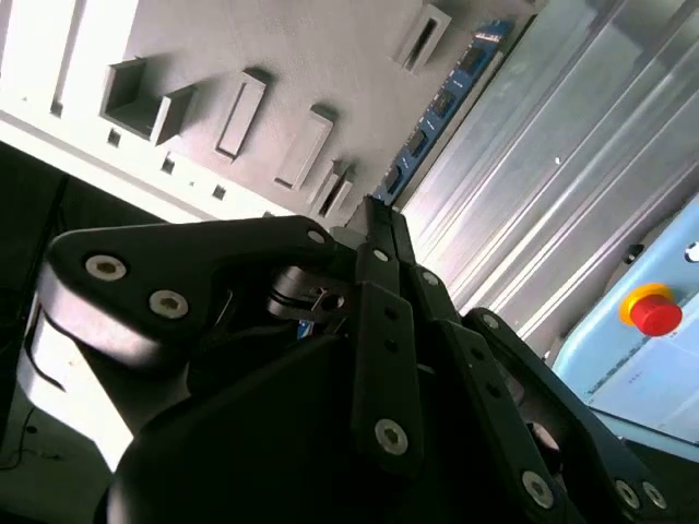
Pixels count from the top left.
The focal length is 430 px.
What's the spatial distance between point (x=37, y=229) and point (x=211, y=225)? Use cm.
Around 136.7 cm.
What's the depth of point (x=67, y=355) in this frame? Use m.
Around 0.074 m.
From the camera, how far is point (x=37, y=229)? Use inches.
Around 46.6 in.
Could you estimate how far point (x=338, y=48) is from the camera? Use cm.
Around 26.4 cm.
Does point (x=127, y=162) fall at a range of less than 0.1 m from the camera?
No.
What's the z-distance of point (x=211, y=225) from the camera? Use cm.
Around 9.9 cm.
